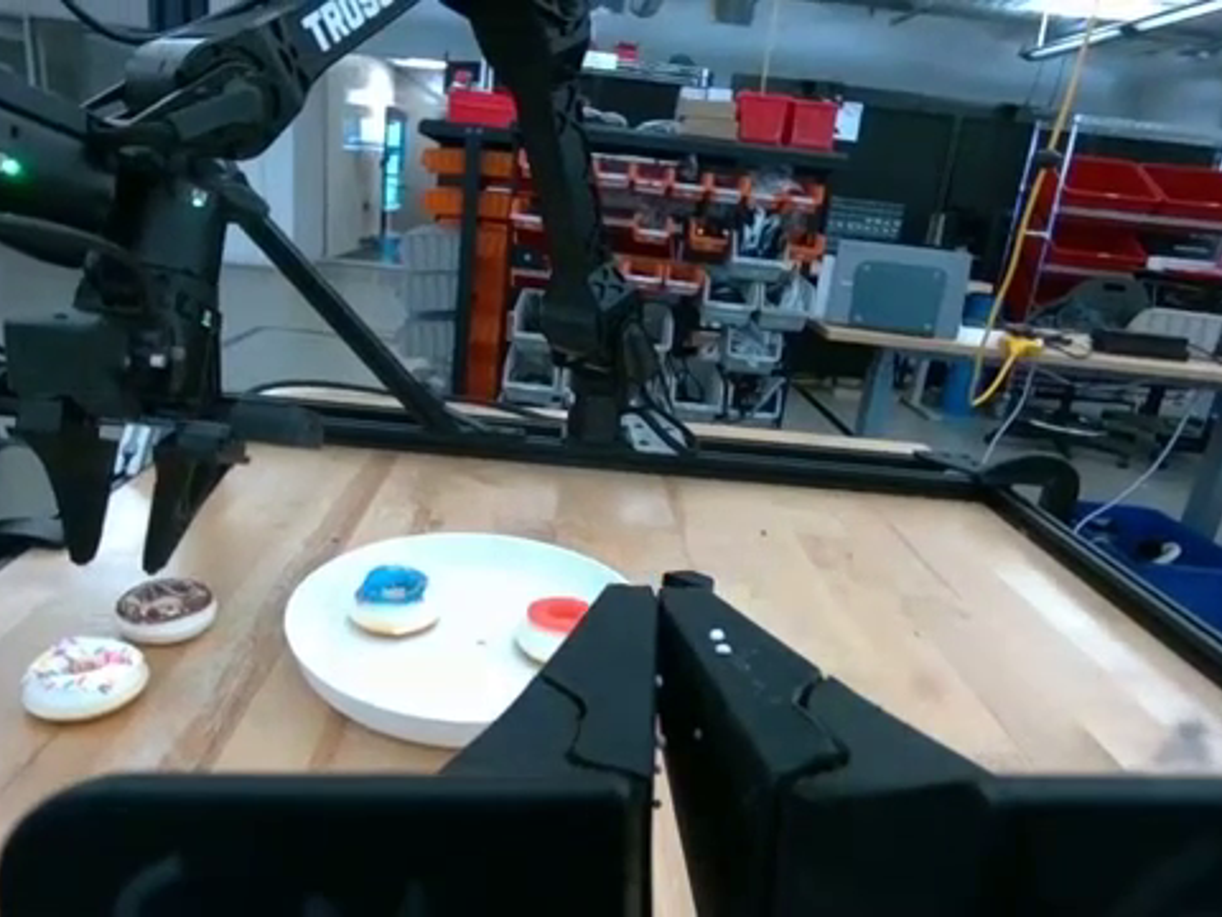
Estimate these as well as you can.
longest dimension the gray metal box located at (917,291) roughly 0.321 m
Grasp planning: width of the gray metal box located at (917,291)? roughly 0.199 m
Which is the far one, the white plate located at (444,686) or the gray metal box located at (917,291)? the gray metal box
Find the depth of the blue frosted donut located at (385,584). roughly 0.459 m
